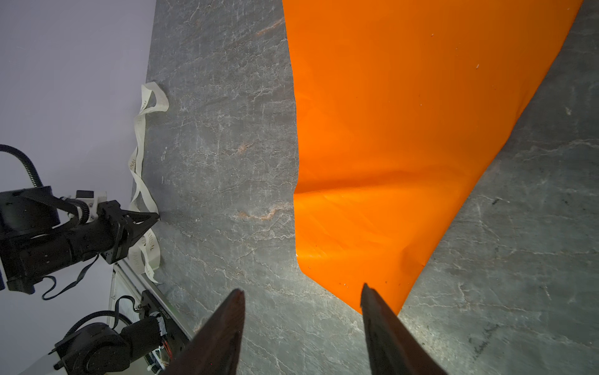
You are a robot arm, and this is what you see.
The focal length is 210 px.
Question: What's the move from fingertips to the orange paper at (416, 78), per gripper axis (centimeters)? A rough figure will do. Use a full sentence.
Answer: The gripper-frame move from the fingertips to the orange paper is 10 centimeters right, 8 centimeters up and 14 centimeters forward.

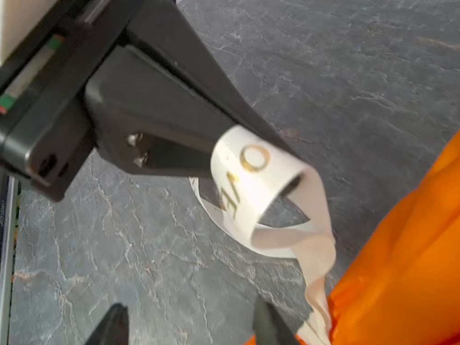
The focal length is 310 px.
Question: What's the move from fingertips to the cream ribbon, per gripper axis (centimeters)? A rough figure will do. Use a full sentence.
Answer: The gripper-frame move from the fingertips to the cream ribbon is 2 centimeters right, 4 centimeters up and 2 centimeters forward.

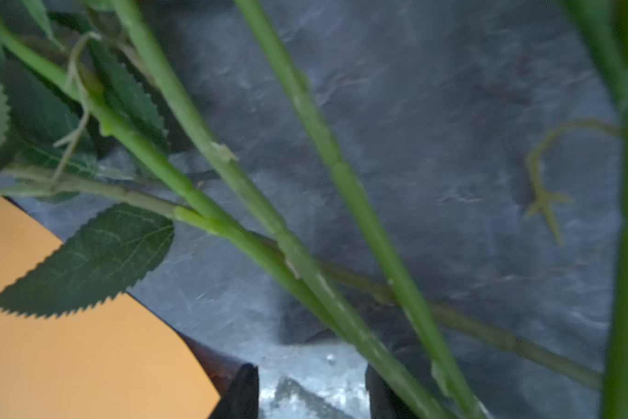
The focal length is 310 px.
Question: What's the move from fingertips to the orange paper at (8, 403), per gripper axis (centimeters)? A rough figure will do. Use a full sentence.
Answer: The gripper-frame move from the fingertips to the orange paper is 15 centimeters left, 6 centimeters down and 4 centimeters forward.

